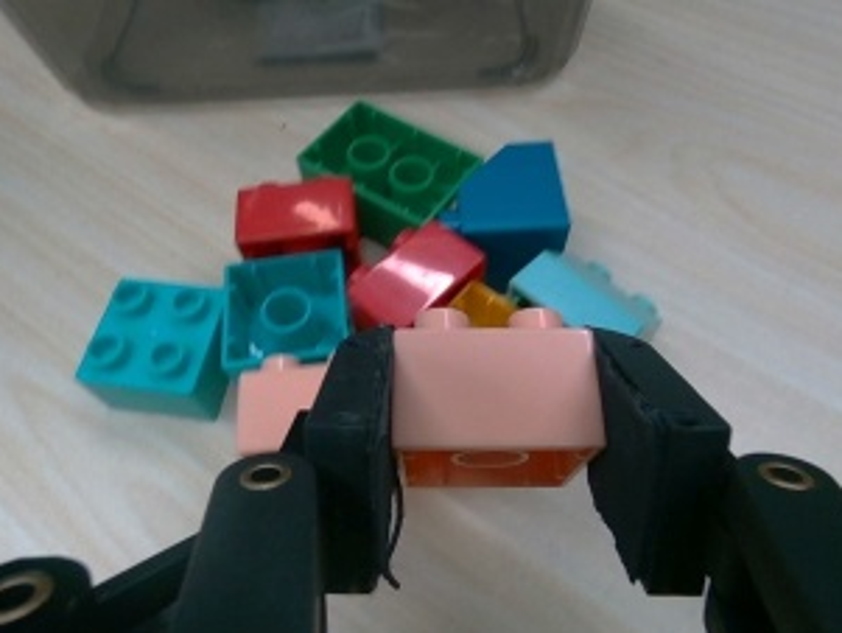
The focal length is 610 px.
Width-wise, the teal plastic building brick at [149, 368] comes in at 3 centimetres.
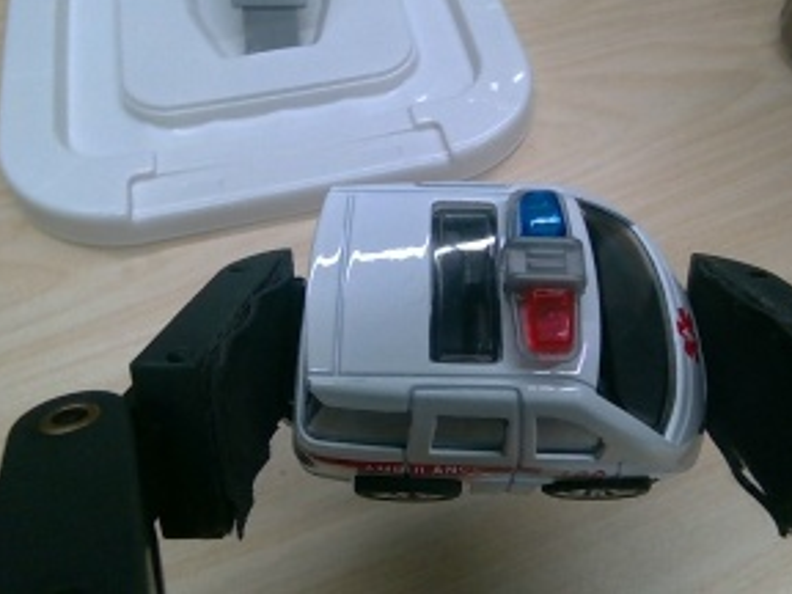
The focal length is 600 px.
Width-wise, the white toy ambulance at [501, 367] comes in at 5 centimetres.
